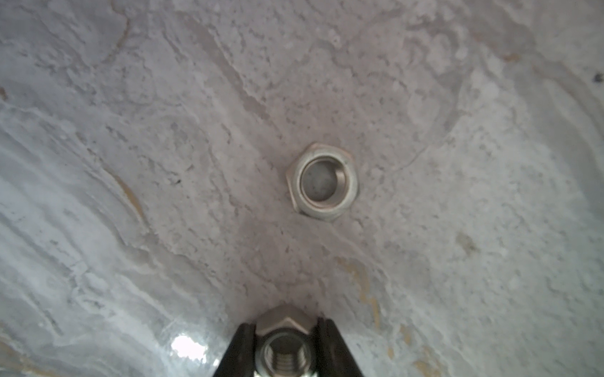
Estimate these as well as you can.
200 mm: is point column 404, row 261 farther than that from the camera? Answer yes or no. no
Point column 253, row 270: more than 60 mm from the lens or not? Answer yes or no. yes
depth from camera for point column 497, row 69
(Unit: mm) Just the number. 96
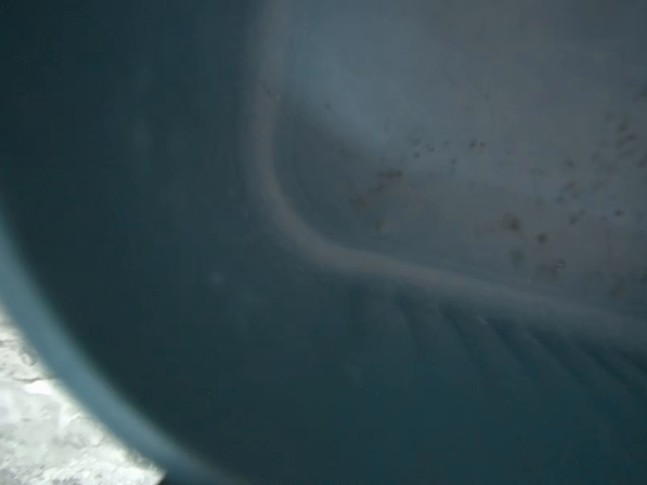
60 mm: is point column 567, row 25 farther than that from the camera? Answer yes or no. yes
Point column 515, row 64: more than 38 mm from the lens or not? Answer yes or no. yes
depth from camera for point column 456, row 156
(Unit: mm) Just the number. 81
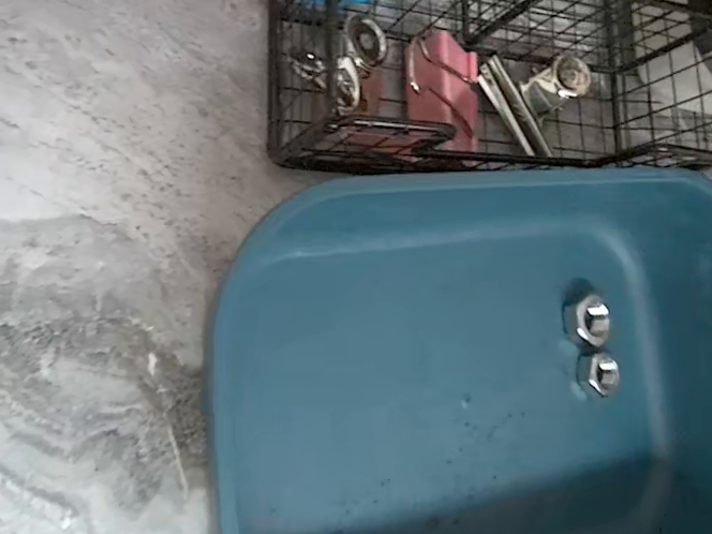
750 mm: is point column 565, row 291 farther than that from the camera? Answer yes or no. no
Point column 418, row 188: more than 400 mm from the lens or not? Answer yes or no. no
depth from camera for point column 533, row 132
(Unit: mm) Just the number. 325
